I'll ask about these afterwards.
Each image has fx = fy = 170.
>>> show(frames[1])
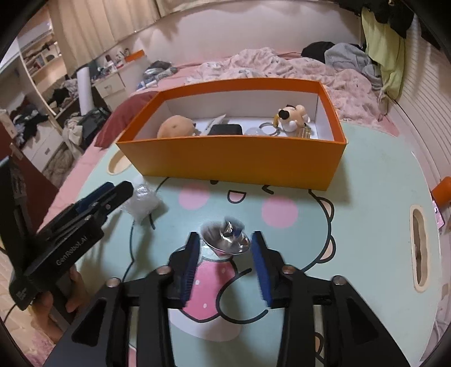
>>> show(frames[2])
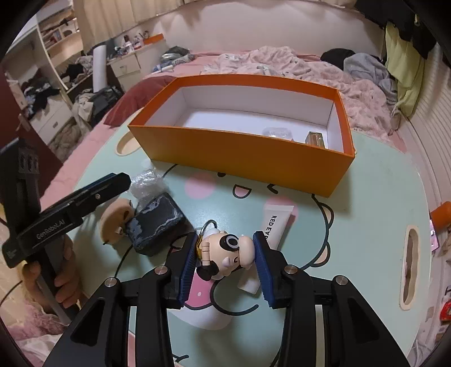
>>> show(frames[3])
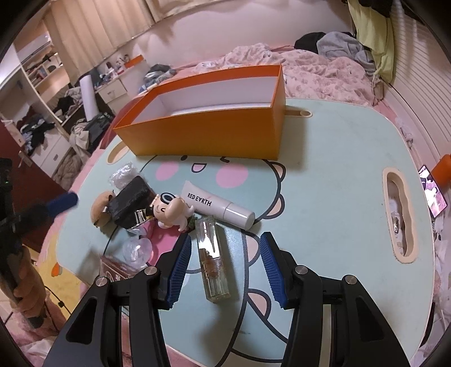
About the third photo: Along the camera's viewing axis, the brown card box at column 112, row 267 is 13.7 cm out.
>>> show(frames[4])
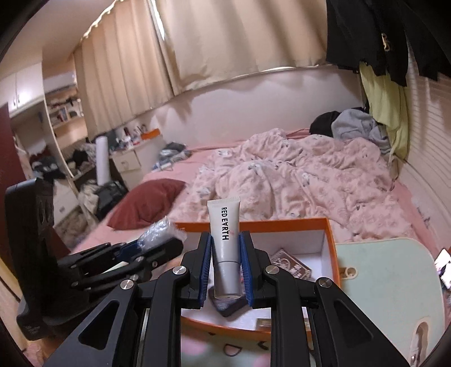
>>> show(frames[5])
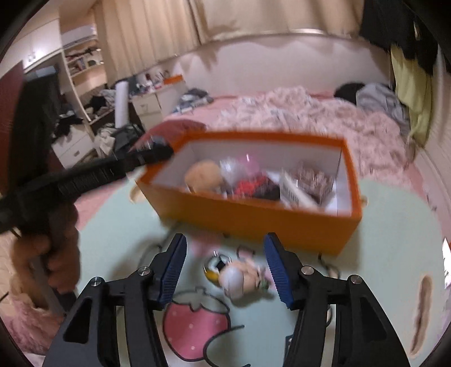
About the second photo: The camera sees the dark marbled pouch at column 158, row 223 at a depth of 14.4 cm.
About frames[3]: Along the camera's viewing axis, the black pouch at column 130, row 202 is 17.0 cm out.
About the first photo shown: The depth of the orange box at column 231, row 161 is 15.8 cm.
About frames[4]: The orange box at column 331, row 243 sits 14.8 cm from the camera.
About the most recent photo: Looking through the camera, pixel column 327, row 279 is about 6.5 cm away.
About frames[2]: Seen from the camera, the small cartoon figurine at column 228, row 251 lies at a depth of 10.3 cm.
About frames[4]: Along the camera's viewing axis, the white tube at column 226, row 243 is 11.0 cm out.
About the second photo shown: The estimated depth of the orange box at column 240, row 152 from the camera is 15.7 cm.
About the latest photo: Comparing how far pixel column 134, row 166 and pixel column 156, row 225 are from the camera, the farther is pixel column 156, row 225.
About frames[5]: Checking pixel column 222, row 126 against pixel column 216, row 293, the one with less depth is pixel column 216, row 293.
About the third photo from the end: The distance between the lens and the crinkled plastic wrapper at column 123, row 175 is 20.3 cm.
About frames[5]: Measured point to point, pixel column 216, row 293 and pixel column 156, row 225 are 12.9 cm apart.
